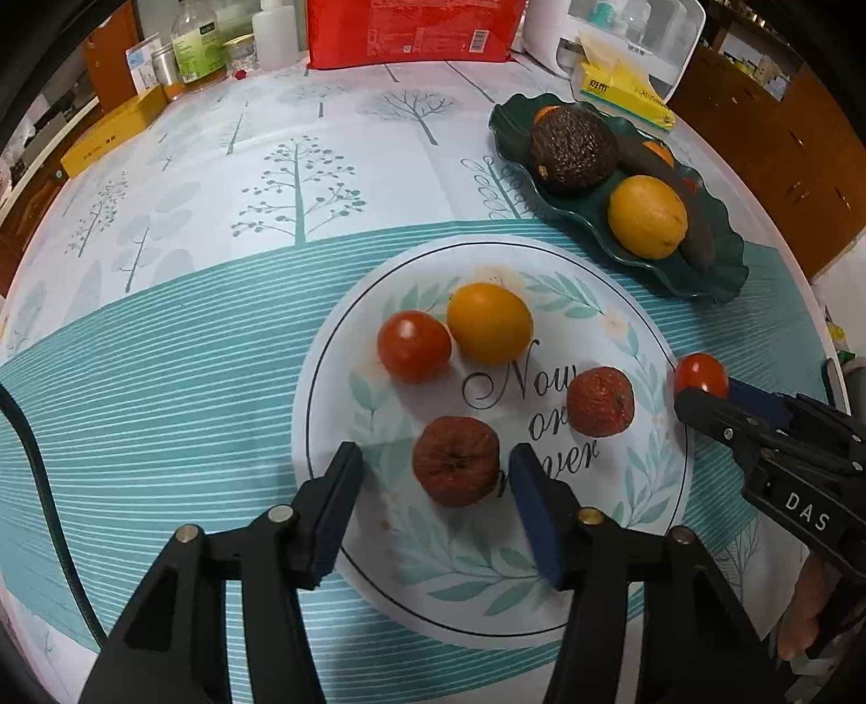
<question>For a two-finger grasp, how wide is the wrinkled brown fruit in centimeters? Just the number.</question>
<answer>2.9</answer>
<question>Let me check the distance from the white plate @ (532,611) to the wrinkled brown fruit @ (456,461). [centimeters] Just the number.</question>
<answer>7.9</answer>
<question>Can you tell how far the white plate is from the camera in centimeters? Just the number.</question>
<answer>10.6</answer>
